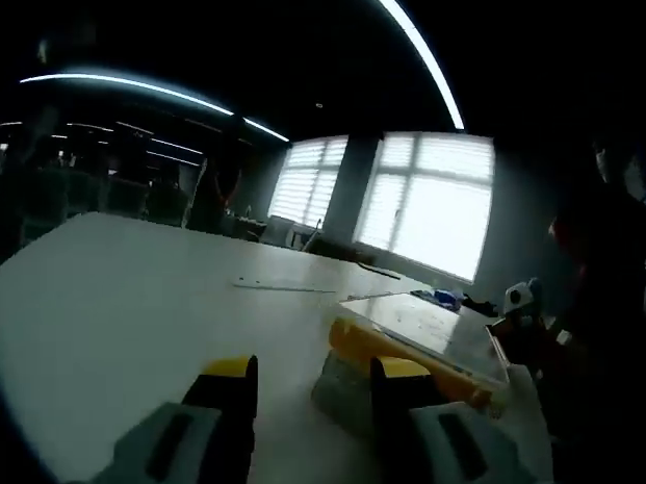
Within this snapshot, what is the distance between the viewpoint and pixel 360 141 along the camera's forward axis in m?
3.33

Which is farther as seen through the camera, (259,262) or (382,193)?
(382,193)

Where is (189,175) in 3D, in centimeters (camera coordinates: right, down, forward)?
(-330.6, -171.7, 461.6)

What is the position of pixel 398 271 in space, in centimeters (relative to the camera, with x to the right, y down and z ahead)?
(92.3, 34.6, 255.4)

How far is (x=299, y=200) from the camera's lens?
413.4cm

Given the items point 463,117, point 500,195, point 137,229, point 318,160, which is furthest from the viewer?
point 318,160

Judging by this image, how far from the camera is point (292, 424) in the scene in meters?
0.13

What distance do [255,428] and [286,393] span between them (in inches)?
2.18

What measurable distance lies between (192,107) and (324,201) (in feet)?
11.76

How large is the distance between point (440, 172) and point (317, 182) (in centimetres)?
217.7

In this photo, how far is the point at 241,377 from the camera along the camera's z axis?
0.08 metres

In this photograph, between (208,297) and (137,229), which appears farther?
(137,229)

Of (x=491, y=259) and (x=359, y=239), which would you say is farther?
(x=359, y=239)

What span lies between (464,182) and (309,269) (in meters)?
2.30

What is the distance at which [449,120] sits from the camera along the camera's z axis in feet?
7.54

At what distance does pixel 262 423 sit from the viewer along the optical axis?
120mm

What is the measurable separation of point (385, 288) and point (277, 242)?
2385mm

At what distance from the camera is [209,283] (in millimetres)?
361

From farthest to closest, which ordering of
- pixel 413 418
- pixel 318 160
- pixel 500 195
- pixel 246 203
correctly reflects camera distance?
pixel 246 203 > pixel 318 160 > pixel 500 195 > pixel 413 418

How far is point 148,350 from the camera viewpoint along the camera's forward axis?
0.14 metres

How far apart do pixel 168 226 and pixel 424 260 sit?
2449mm

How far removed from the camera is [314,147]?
4.16 metres

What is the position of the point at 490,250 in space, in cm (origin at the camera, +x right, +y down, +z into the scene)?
(175.9, 5.6, 182.4)
